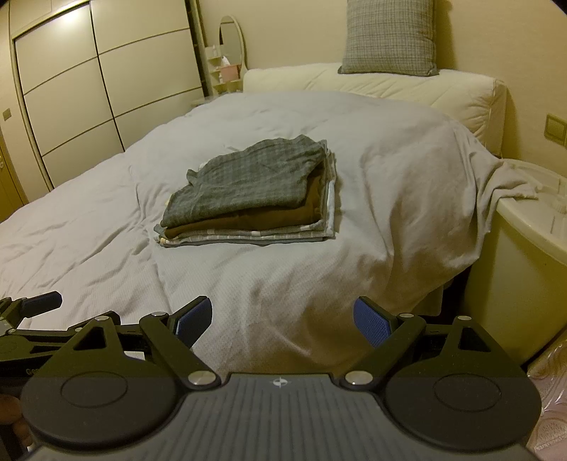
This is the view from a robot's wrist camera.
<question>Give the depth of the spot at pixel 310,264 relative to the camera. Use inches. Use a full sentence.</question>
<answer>Relative to the camera, the spot at pixel 310,264 sits at a depth of 12.5 inches.</answer>
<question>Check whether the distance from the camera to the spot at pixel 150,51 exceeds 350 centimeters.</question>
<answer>nope</answer>
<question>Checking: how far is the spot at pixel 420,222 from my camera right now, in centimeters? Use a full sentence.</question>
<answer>Looking through the camera, the spot at pixel 420,222 is about 40.1 centimeters away.</answer>
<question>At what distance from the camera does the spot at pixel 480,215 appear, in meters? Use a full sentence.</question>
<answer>In camera coordinates, the spot at pixel 480,215 has a depth of 0.441 meters.</answer>
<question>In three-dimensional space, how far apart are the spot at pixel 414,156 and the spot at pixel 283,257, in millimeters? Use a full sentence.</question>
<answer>The straight-line distance between the spot at pixel 414,156 and the spot at pixel 283,257 is 333 millimeters.</answer>
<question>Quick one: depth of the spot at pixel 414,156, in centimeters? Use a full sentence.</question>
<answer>From where the picture was taken, the spot at pixel 414,156 is about 44.4 centimeters away.</answer>
